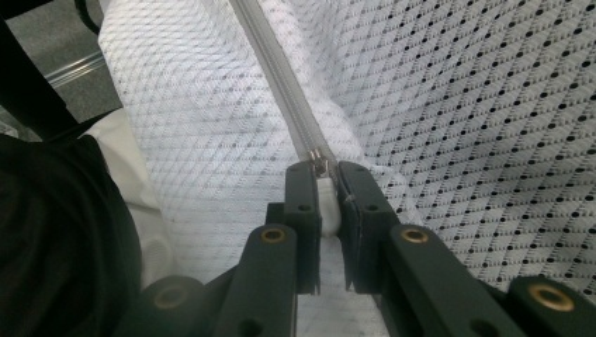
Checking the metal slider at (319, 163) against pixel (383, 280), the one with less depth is pixel (383, 280).
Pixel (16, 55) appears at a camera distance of 36.4 cm.
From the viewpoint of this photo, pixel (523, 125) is 9.8 cm away.
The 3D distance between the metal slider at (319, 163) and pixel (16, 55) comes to 45.4 cm.
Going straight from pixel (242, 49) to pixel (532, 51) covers 10.5 cm.
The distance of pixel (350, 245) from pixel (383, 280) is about 1.2 cm.
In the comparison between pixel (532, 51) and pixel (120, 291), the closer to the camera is pixel (532, 51).
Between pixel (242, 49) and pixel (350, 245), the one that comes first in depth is pixel (350, 245).
